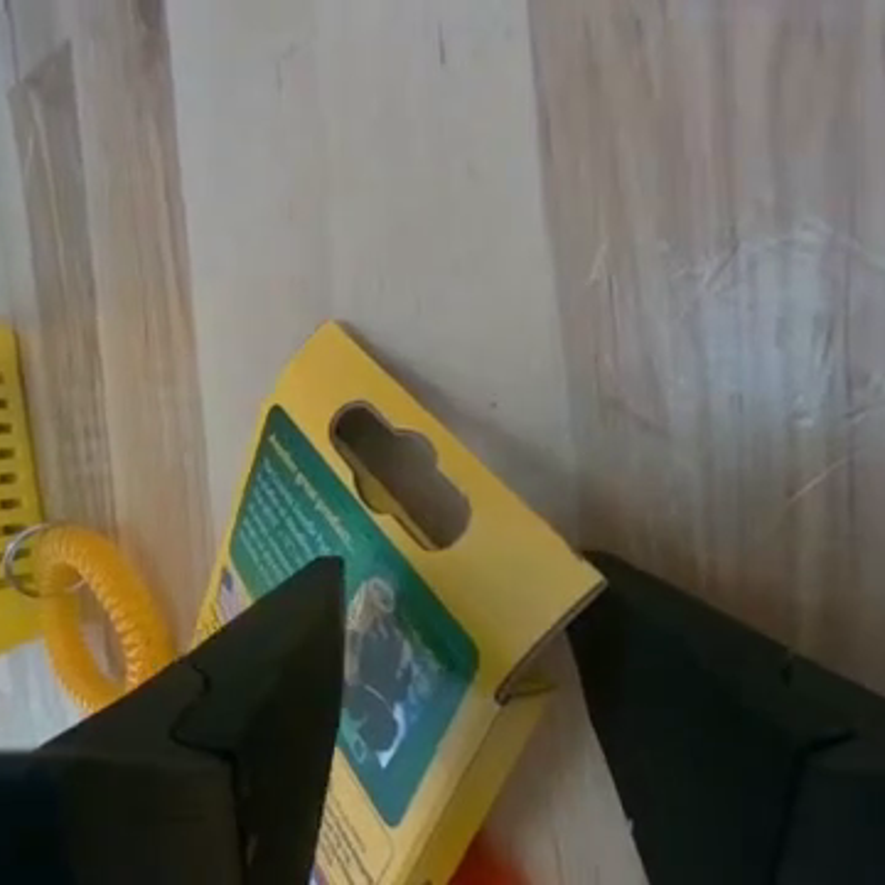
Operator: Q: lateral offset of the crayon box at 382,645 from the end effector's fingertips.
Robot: left 0.012 m
